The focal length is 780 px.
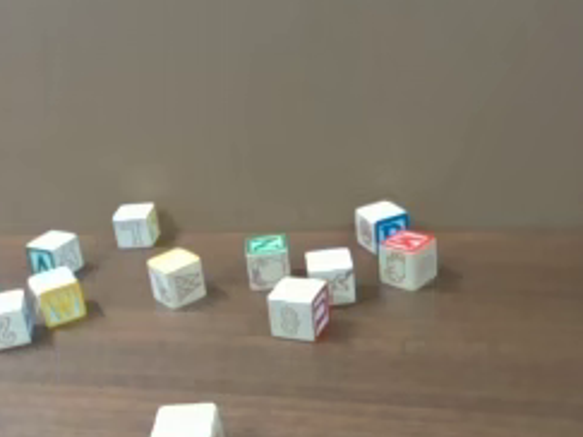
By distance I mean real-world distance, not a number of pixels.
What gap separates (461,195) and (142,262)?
263 millimetres

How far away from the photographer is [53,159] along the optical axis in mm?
690

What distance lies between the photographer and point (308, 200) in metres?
0.65

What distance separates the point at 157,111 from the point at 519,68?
11.31 inches

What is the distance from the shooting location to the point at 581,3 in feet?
1.78

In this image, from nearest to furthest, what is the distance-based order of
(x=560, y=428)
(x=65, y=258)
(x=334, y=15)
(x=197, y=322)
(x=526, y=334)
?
1. (x=560, y=428)
2. (x=526, y=334)
3. (x=197, y=322)
4. (x=334, y=15)
5. (x=65, y=258)

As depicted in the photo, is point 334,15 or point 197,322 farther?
point 334,15

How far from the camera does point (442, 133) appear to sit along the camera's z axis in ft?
1.98

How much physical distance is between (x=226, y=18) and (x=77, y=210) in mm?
232

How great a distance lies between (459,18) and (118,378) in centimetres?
34.3

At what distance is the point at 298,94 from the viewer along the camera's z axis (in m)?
0.61

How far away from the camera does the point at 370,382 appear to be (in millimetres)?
450

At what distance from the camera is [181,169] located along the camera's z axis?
2.187ft

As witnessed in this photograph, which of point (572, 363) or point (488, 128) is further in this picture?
point (488, 128)

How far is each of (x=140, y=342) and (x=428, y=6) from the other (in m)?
0.31

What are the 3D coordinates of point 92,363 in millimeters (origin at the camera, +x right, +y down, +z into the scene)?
(-131, 95, 502)

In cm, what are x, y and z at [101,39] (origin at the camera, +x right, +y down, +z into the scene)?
(-15.4, -14.5, 63.2)

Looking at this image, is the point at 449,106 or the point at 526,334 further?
the point at 449,106

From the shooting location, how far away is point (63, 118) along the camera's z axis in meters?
0.67

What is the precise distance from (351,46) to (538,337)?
10.01 inches

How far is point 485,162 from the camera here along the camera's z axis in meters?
0.60

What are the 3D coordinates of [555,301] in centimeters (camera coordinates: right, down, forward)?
(17.2, 5.4, 51.1)

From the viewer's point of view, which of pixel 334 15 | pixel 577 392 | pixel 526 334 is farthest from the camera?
pixel 334 15
